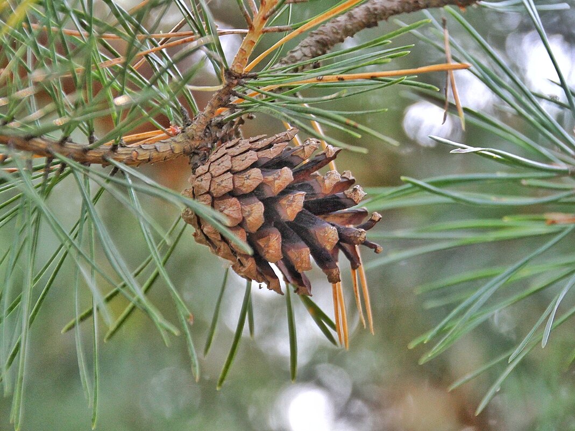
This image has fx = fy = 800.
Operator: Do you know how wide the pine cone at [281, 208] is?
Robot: Around 3.5 cm
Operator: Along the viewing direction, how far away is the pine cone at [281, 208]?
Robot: Around 18.3 cm
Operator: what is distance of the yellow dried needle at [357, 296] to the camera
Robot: Around 21.9 cm
